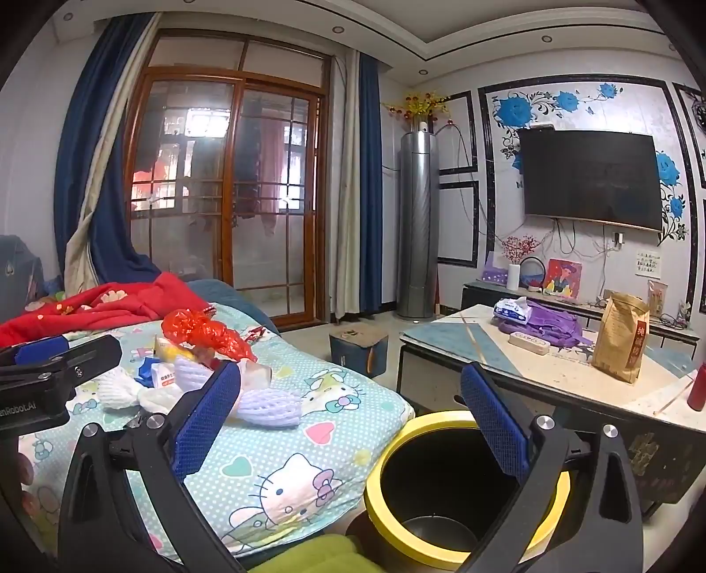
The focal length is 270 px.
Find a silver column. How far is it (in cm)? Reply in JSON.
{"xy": [418, 251], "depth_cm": 238.1}
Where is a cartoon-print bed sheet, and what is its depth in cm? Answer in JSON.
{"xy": [265, 488], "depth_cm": 18.2}
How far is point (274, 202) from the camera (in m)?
2.095
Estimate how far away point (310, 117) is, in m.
2.112
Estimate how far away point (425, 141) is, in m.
2.196
